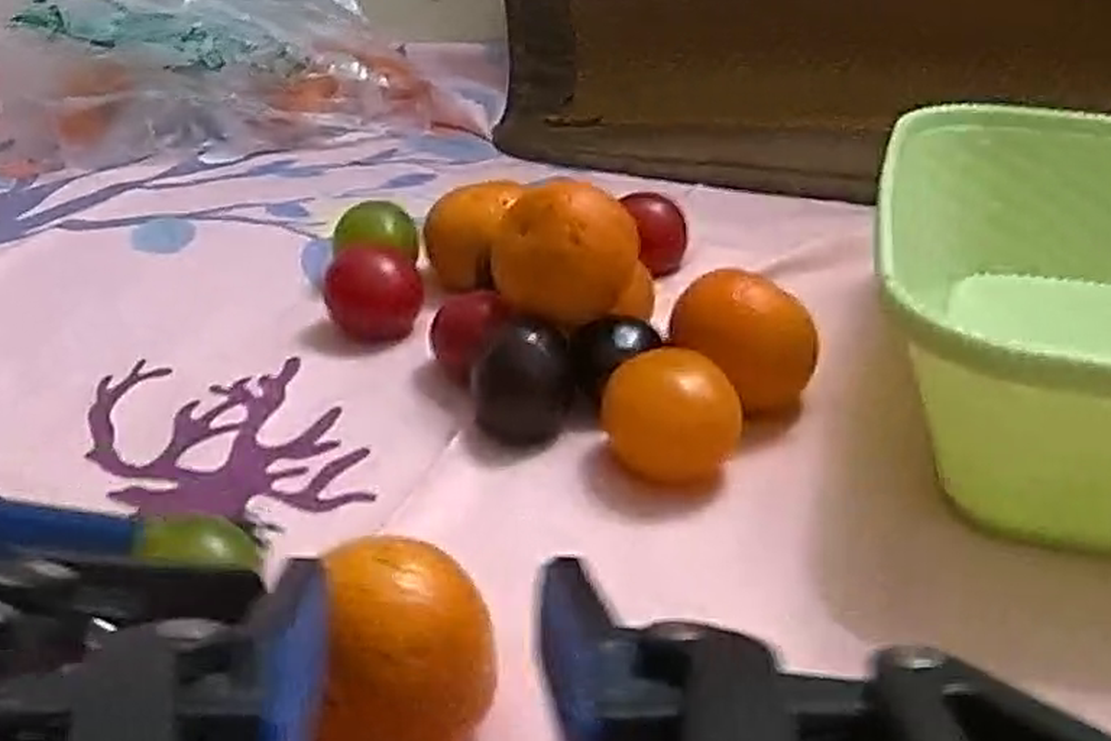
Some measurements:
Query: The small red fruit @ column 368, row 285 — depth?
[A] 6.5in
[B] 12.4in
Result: [B]
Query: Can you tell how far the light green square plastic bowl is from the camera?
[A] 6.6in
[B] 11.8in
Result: [B]
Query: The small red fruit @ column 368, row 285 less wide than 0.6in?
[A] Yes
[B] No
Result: [B]
